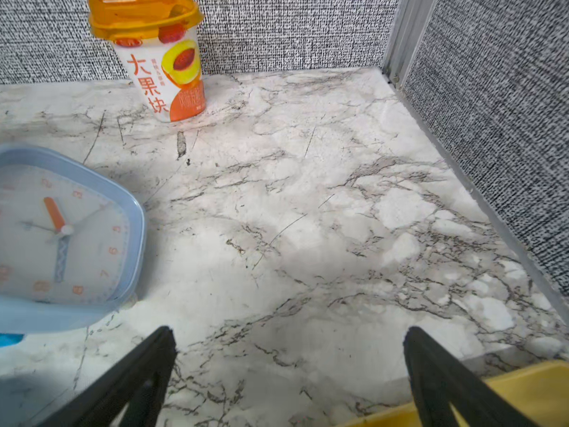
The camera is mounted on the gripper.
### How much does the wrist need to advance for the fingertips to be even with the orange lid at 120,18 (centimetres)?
18.3 cm

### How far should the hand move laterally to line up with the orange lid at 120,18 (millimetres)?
147 mm left

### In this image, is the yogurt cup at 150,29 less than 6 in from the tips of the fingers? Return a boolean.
false

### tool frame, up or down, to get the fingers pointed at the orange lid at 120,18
up

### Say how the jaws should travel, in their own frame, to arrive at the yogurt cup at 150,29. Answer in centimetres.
12.6 cm left, 12.6 cm up and 19.0 cm forward

